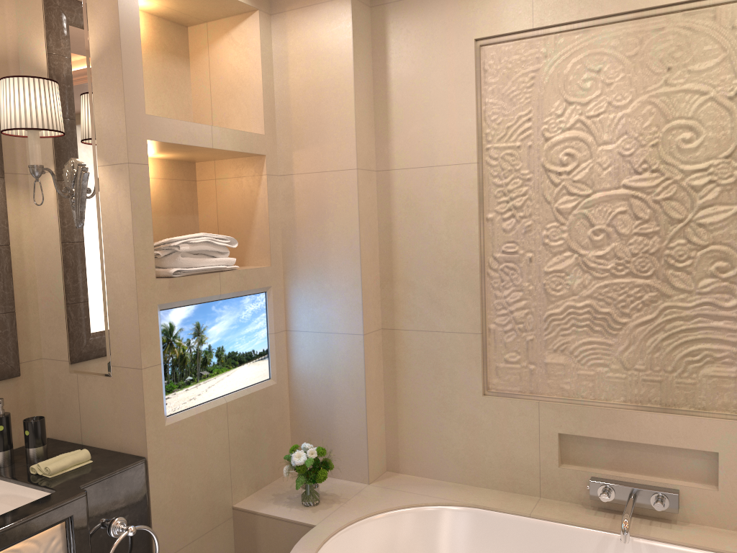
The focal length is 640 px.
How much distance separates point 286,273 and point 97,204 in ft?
2.73

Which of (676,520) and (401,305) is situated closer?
(676,520)

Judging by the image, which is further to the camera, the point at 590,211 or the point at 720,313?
the point at 590,211

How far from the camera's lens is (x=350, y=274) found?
2491mm

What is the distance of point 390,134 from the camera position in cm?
252

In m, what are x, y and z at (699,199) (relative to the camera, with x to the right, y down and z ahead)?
(1.06, -0.25, 2.05)

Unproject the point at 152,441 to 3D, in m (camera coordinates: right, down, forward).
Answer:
(-0.69, 0.53, 2.04)

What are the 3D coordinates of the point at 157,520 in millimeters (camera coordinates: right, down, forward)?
(-681, 786, 2059)

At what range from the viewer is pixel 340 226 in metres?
2.49

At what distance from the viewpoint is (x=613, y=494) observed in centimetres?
218

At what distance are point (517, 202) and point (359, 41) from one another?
34.0 inches

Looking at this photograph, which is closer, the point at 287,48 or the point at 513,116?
the point at 513,116

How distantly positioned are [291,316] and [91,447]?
0.89 meters

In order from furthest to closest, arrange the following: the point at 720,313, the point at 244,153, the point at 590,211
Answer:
the point at 244,153
the point at 590,211
the point at 720,313

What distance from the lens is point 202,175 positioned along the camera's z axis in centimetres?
271

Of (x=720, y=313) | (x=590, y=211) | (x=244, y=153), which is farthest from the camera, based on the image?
(x=244, y=153)

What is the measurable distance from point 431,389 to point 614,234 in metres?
0.91

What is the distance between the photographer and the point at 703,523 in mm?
2099

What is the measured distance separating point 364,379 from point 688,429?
1144 millimetres

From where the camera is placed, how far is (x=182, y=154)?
2419 millimetres

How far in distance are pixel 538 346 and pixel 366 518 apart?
873 millimetres

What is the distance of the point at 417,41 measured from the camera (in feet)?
7.98

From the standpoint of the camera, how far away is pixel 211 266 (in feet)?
7.46
